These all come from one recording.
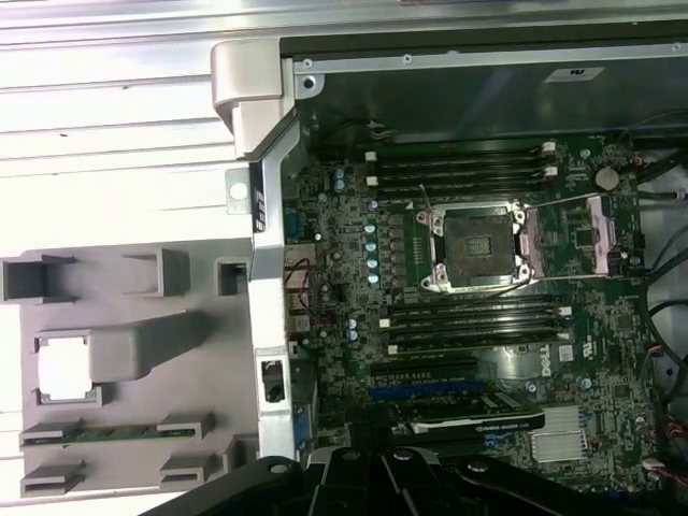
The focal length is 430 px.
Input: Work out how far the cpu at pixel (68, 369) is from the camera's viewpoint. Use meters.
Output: 0.346
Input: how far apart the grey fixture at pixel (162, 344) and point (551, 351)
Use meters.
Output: 0.305
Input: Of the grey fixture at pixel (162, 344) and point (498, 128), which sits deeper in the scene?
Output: point (498, 128)
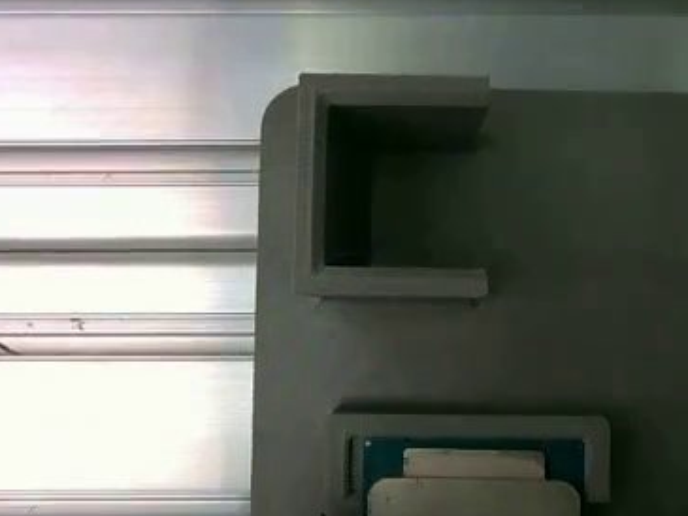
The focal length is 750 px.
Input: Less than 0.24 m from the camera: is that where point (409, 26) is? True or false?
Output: true
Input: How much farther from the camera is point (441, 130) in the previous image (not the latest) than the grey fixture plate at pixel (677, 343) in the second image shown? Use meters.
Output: 0.186
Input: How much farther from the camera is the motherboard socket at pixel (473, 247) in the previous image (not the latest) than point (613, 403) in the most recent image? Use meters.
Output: 0.200
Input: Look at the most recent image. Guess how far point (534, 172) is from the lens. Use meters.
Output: 0.163
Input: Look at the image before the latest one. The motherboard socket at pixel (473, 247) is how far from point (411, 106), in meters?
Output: 0.136
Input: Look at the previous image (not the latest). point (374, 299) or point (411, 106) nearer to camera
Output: point (411, 106)
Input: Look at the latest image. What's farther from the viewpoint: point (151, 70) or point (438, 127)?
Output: point (151, 70)
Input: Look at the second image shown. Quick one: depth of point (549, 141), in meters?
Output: 0.163
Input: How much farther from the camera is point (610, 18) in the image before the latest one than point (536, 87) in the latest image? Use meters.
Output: 0.217
